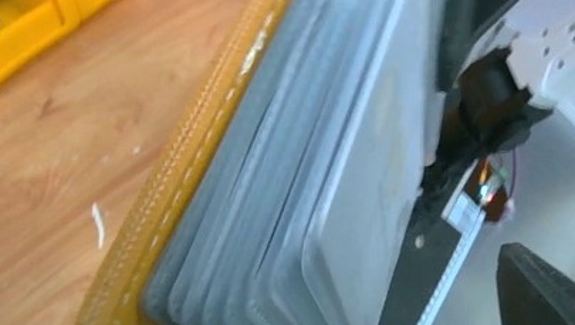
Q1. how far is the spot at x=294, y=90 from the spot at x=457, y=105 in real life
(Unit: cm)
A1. approx 56.9 centimeters

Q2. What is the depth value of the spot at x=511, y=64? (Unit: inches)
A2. I'd estimate 21.7 inches.

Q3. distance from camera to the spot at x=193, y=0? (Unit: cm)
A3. Maybe 61.3 centimeters.

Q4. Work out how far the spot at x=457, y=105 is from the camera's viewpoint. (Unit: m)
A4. Somewhere near 0.612 meters.

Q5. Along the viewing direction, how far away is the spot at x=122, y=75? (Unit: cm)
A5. Around 53.8 centimeters.

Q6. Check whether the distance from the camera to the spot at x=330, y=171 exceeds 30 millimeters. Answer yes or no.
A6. Yes

